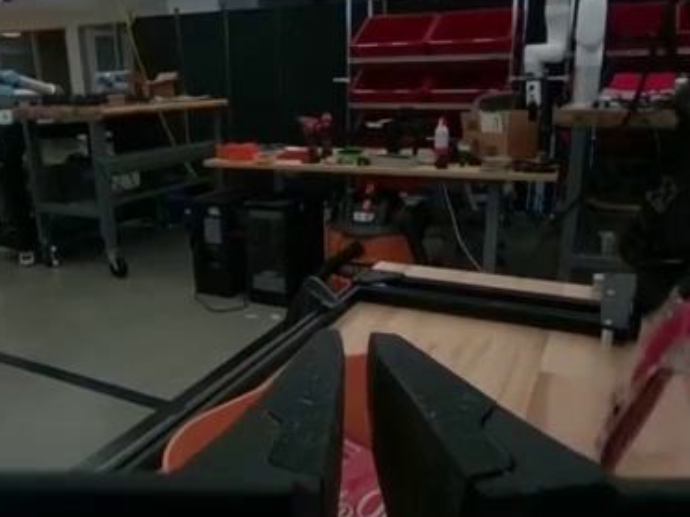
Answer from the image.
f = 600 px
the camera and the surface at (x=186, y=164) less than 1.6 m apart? Nope.
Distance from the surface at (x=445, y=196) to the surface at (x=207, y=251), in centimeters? Somewhere around 121.1 cm.
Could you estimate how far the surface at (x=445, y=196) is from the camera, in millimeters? The surface at (x=445, y=196) sits about 2948 mm away.
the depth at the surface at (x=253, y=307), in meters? The surface at (x=253, y=307) sits about 2.870 m away.
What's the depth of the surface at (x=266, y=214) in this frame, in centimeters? It's about 281.3 cm away.
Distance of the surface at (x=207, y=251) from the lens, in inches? Roughly 118.6 in from the viewpoint.
